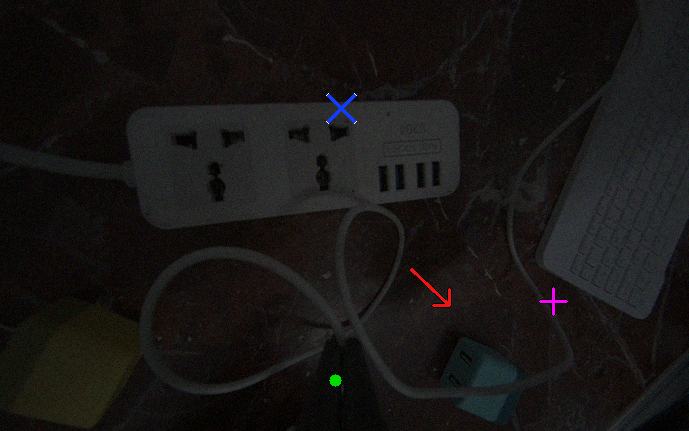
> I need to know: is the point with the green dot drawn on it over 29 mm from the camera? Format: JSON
{"answer": true}
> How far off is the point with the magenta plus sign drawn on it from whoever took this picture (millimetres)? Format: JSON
{"answer_mm": 206}
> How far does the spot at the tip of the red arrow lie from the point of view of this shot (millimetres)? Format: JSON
{"answer_mm": 182}
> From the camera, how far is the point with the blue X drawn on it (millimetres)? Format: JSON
{"answer_mm": 118}
